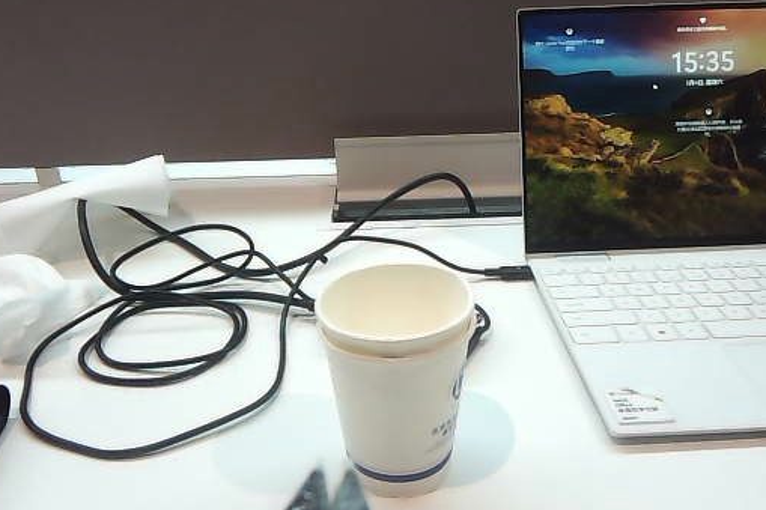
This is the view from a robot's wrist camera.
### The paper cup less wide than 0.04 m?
no

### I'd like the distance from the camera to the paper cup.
about 0.346 m

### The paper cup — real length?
about 0.110 m

